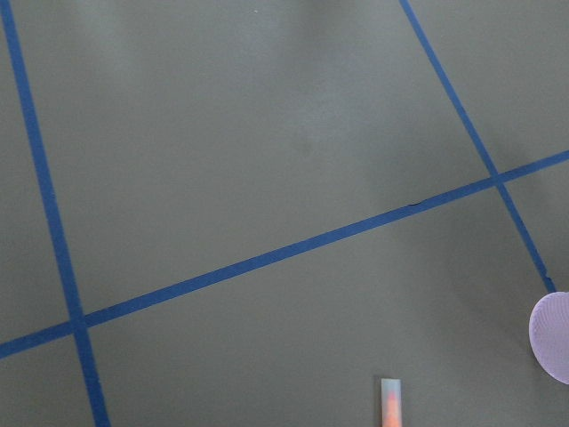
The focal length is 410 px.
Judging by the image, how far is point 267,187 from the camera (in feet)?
1.23

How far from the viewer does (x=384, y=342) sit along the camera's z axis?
1.157ft

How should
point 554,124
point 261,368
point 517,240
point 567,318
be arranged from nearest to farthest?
point 261,368 → point 567,318 → point 517,240 → point 554,124

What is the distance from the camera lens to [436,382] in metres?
0.35

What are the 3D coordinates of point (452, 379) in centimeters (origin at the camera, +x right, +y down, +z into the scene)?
(14.4, 14.1, 35.4)

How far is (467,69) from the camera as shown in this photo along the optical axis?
1.481 feet

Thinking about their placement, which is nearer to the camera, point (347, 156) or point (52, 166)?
point (52, 166)

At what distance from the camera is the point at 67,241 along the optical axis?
0.33 meters

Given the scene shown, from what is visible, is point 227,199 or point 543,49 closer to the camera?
point 227,199

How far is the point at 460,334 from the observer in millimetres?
366

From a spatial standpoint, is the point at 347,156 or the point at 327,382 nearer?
the point at 327,382

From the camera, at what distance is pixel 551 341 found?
0.36 m

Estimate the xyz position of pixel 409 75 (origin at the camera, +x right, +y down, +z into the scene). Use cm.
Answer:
(13.2, -14.8, 43.6)

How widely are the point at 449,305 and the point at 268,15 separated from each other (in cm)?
33.6

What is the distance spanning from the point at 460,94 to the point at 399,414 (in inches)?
12.74

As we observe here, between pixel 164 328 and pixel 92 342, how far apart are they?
5.3 cm

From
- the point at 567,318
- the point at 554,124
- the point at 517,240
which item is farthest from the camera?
the point at 554,124

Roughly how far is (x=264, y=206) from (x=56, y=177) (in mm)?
176

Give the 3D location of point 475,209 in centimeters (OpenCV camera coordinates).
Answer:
(18.7, -0.6, 40.4)

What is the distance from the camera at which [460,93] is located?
44.1cm

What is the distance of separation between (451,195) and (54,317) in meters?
0.36

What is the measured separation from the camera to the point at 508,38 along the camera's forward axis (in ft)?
1.56
